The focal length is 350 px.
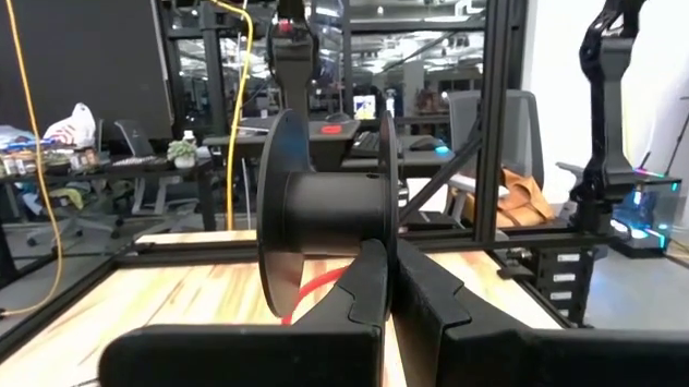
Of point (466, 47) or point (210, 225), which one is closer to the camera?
point (210, 225)

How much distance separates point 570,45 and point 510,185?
2.037 meters

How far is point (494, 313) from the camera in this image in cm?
6.2

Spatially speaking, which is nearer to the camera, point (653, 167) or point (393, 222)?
point (393, 222)

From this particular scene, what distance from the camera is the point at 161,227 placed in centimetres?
281.2

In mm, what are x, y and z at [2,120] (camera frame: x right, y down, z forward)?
(-2722, -582, 2817)

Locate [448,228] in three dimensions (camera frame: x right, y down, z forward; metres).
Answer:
(0.234, 0.079, 0.791)

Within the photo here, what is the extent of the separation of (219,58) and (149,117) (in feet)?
7.952

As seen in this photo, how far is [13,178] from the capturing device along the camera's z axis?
1.895m

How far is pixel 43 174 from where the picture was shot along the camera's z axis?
185.0cm

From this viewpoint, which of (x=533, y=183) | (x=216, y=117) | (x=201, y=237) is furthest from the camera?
(x=533, y=183)

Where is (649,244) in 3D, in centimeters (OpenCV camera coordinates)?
(211.5, 35.6, 239.6)

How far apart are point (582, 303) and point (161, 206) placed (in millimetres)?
2782

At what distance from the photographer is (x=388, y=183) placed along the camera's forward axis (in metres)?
0.112

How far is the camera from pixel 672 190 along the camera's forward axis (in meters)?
2.336

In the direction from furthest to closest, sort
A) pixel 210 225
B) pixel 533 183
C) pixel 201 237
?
pixel 210 225 → pixel 533 183 → pixel 201 237

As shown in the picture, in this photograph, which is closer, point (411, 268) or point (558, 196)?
point (411, 268)

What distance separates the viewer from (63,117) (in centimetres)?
300.3

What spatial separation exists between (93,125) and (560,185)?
134.85 inches

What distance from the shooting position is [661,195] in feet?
7.660

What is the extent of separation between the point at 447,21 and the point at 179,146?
298.5 centimetres

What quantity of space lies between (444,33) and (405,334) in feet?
13.314

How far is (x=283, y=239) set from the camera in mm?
119
